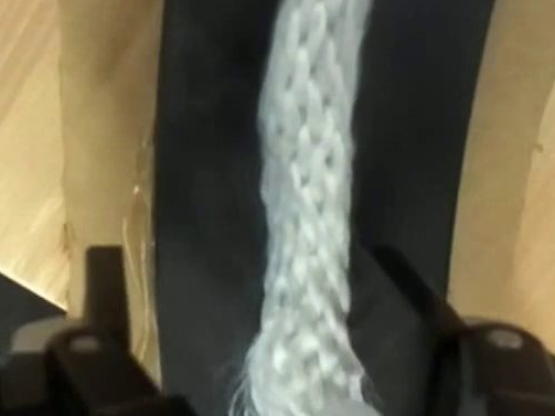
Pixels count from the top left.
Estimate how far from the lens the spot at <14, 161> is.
about 24.1cm
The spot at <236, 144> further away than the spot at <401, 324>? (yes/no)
yes
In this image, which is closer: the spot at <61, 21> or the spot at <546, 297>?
the spot at <61, 21>
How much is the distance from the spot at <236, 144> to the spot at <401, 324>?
about 5.1cm
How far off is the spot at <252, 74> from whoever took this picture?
about 16.9cm
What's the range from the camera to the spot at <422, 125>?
about 17.7cm
